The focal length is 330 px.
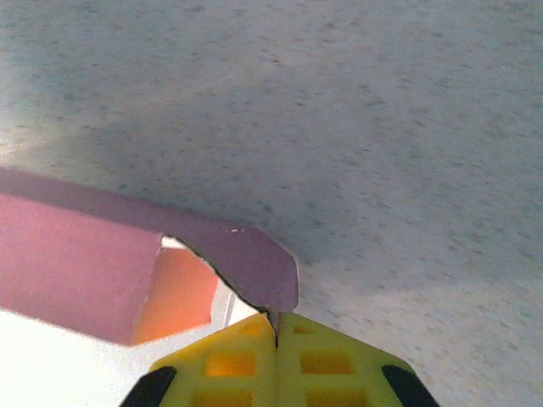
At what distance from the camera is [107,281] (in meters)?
0.07

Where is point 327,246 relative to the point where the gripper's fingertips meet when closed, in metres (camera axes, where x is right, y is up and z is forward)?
(0.031, 0.011, 0.108)

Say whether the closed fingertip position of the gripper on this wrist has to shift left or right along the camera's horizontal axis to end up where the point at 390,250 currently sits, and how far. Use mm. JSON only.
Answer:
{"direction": "right", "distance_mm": 69}

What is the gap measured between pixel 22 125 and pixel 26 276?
0.20m

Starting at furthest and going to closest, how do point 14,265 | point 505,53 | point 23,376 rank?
1. point 23,376
2. point 505,53
3. point 14,265

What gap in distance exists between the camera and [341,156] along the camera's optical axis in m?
0.20

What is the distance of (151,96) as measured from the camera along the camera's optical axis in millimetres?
215

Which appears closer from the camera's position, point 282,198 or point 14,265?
point 14,265

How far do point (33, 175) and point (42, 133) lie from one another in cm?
2.9

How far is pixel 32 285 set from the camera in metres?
0.08

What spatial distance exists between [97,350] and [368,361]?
0.22m

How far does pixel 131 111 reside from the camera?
0.22 meters

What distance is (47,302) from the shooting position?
0.07m

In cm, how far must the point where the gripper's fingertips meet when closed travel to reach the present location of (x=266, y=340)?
2.1

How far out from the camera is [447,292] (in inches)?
7.59

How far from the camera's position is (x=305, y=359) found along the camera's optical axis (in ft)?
0.23

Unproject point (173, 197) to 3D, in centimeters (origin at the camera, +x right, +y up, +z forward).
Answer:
(-6.4, 0.6, 21.3)

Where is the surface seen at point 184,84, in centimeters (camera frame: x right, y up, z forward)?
(-5.7, 7.9, 21.3)

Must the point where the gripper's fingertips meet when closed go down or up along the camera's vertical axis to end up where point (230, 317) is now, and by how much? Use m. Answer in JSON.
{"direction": "down", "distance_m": 0.034}

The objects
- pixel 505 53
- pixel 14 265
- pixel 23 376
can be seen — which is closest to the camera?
pixel 14 265

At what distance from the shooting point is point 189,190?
0.695 feet

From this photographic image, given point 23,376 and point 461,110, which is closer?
point 461,110

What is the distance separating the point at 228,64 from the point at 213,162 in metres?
0.06

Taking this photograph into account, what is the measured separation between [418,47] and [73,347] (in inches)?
11.48

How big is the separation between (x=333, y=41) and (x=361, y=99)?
40mm

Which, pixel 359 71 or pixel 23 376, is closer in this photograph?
pixel 359 71

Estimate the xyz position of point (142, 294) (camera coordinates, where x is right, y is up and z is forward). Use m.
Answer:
(-0.029, -0.020, 0.073)
